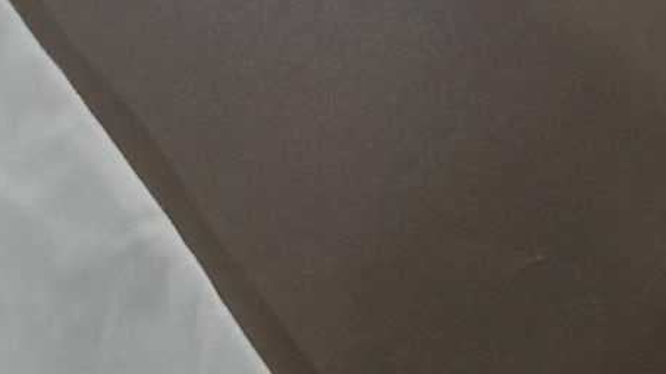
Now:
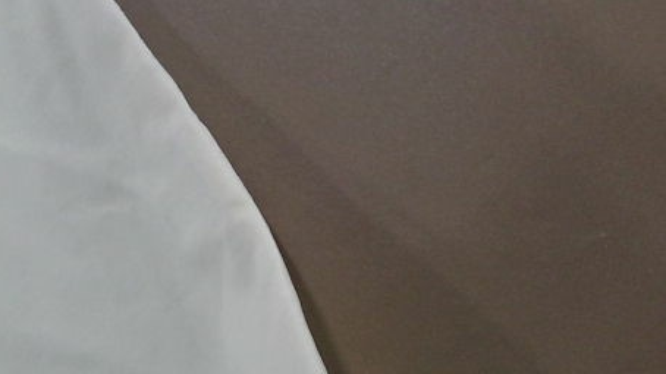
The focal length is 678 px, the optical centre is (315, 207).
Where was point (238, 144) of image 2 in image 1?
[127, 148]
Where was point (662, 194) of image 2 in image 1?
[606, 211]
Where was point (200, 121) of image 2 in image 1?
[85, 121]
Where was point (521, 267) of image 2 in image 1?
[445, 295]
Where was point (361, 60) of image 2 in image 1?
[270, 54]
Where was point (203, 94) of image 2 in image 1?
[89, 91]
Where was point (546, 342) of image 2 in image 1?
out of view
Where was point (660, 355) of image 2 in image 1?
out of view
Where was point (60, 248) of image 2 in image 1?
out of view
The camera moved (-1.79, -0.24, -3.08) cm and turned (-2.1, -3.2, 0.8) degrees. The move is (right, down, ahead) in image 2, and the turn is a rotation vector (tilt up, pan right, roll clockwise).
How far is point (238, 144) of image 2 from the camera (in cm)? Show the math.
Match in image 1: (127, 148)
Lens distortion: small
Without the rotation = (127, 148) rotated by (2.1, 3.2, -0.8) degrees = (166, 126)
Shift in x = 166 − 238 = -72 px
Pixels from centre = 166 − 315 = -149 px
Depth = (focal length × move right − pixels from centre × move ahead) / shift = (678 × (-1.79) − (-149) × (-3.08)) / (-72) = (-1213.62 − 458.92) / (-72) = -1672.54 / (-72) = 23.2 cm
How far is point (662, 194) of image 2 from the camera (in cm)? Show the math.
Match in image 1: (606, 211)
Lens distortion: small
Without the rotation = (606, 211) rotated by (2.1, 3.2, -0.8) degrees = (652, 181)
Shift in y = 181 − 194 = -13 px
Pixels from centre = 181 − 207 = -26 px
Depth = (focal length × move down − pixels from centre × move ahead) / shift = (678 × (-0.24) − (-26) × (-3.08)) / (-13) = (-162.72 − 80.08) / (-13) = -242.8 / (-13) = 18.7 cm
